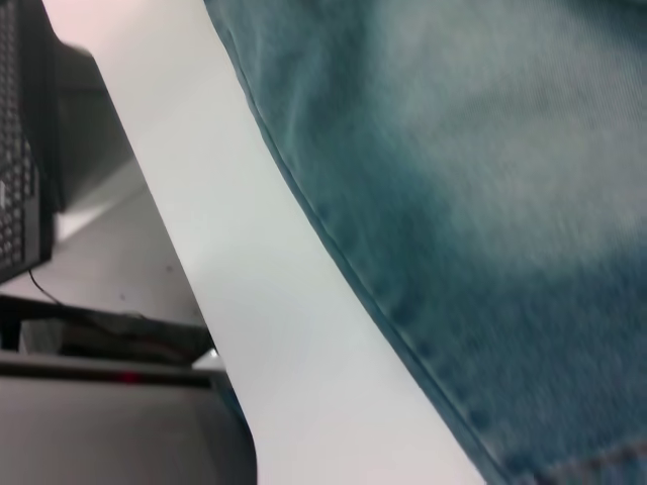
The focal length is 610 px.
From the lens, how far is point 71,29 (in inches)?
18.36

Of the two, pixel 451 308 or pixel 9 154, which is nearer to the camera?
pixel 451 308

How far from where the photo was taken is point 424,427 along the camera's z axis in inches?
10.01

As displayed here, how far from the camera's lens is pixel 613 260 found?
0.23 metres

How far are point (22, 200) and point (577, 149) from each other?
67.5cm

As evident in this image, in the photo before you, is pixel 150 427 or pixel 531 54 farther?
pixel 150 427

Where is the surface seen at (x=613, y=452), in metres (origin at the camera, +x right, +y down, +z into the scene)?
(0.097, 0.072, 0.213)

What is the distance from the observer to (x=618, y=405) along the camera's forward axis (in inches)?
8.51

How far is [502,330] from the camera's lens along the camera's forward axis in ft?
0.79

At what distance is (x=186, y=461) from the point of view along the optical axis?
610 millimetres

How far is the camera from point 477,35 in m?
0.28

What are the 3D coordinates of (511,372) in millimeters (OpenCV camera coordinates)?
(69, 49, 236)

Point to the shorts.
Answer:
(404, 314)

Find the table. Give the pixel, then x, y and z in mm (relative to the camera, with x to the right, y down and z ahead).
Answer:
(254, 263), at (-40, 10, 322)

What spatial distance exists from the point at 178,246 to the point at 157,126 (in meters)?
0.09

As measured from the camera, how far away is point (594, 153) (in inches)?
9.51

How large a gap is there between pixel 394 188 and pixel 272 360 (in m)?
0.10

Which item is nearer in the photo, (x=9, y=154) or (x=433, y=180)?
(x=433, y=180)

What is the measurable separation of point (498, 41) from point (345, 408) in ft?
0.58
